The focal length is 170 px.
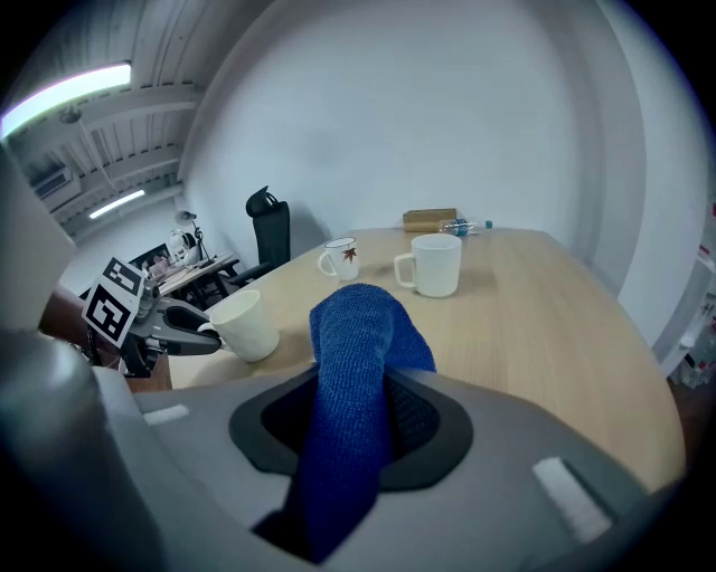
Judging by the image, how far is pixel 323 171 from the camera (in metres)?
0.879

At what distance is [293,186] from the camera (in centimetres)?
103.5

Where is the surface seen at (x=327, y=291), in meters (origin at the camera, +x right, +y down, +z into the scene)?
(-0.070, 0.021, 0.392)

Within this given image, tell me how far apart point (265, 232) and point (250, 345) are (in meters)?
1.070

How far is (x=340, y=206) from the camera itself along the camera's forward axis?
94.8cm

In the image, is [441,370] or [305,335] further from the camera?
[305,335]

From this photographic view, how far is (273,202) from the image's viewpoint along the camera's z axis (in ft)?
3.110

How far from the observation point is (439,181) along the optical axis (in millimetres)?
630

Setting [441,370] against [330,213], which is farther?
[330,213]

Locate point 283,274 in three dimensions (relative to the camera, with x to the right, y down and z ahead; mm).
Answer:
(-253, -27, 556)

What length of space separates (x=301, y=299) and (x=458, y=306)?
0.321 metres

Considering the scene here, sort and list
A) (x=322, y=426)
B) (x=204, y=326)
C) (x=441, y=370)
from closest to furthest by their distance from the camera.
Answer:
(x=322, y=426), (x=441, y=370), (x=204, y=326)

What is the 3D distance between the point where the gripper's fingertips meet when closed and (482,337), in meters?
0.194

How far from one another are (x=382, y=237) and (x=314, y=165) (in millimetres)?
646

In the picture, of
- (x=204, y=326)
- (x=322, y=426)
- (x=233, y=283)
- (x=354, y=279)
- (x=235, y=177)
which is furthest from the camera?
(x=235, y=177)

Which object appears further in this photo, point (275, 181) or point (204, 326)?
point (275, 181)

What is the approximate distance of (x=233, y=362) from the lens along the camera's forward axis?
23.6 centimetres

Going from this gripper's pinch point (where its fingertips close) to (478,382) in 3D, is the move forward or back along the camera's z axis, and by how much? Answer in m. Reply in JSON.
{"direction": "forward", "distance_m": 0.036}

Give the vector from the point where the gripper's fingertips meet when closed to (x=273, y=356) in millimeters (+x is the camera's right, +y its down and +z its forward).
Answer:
(-124, 65, 132)

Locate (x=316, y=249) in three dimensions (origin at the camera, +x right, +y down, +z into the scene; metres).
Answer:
(-0.187, -0.149, 0.753)

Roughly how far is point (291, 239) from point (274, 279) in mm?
897

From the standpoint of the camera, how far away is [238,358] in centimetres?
24.4

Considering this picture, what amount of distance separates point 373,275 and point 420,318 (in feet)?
0.621

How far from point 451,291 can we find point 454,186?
59.2 centimetres

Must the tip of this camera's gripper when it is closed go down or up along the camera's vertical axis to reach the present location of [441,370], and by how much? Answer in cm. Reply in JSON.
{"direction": "down", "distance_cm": 4.9}

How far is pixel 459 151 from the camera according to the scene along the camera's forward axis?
0.521m

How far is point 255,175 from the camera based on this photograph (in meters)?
1.163
